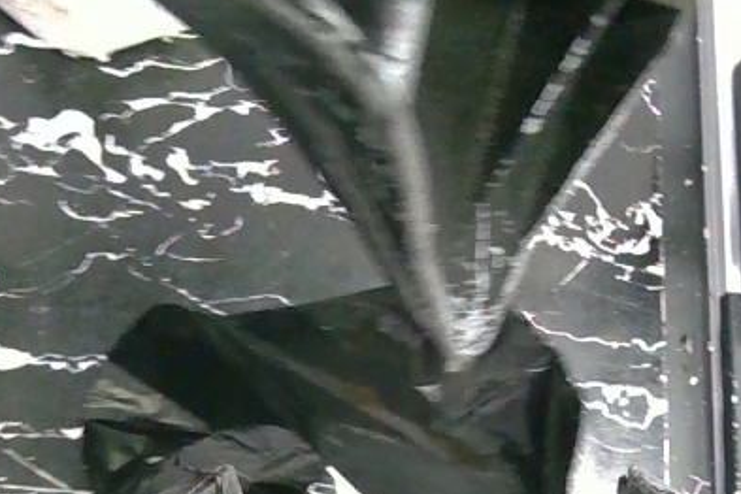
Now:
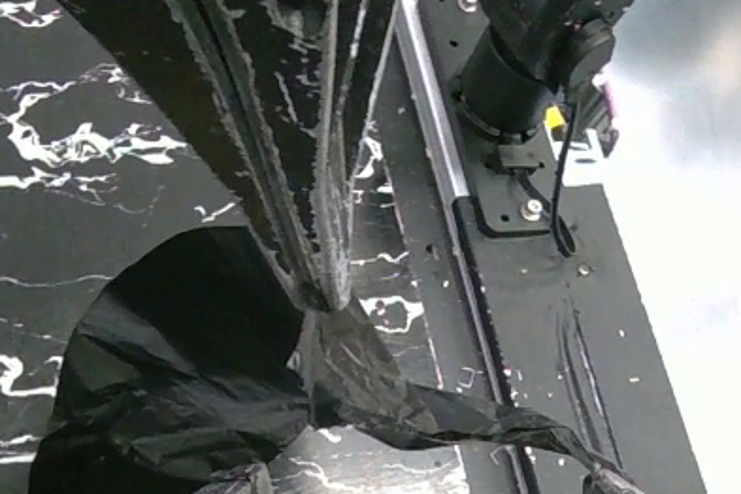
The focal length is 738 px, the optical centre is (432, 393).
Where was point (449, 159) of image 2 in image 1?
[730, 247]
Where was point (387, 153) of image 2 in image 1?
[665, 230]
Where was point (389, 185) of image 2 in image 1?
[660, 266]
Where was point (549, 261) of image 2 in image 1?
out of view
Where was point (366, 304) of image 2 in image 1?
[609, 391]
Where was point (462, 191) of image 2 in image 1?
[737, 286]
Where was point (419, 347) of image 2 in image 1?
[654, 448]
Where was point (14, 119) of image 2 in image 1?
hidden
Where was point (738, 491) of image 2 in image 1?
out of view
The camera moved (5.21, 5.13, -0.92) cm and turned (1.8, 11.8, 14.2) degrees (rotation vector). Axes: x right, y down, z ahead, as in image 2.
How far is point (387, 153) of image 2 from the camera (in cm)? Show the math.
Match in image 1: (665, 230)
Lens distortion: small
With the camera's turn undone = (665, 230) rotated by (-1.8, -11.8, -14.2) degrees = (465, 228)
Shift in x = 465 - 387 = 78 px
Pixels from centre = 465 - 432 = 33 px
Depth = (focal length · move right - pixels from centre · move ahead) / shift = (738 · 5.21 - 33 · (-0.92)) / 78 = (3844.98 - (-30.36)) / 78 = 3875.34 / 78 = 49.7 cm
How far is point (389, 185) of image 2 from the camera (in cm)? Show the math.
Match in image 1: (660, 266)
Lens distortion: small
With the camera's turn undone = (660, 266) rotated by (-1.8, -11.8, -14.2) degrees = (469, 262)
Shift in x = 469 - 389 = 80 px
Pixels from centre = 469 - 432 = 37 px
Depth = (focal length · move right - pixels from centre · move ahead) / shift = (738 · 5.21 - 37 · (-0.92)) / 80 = (3844.98 - (-34.04)) / 80 = 3879.02 / 80 = 48.5 cm
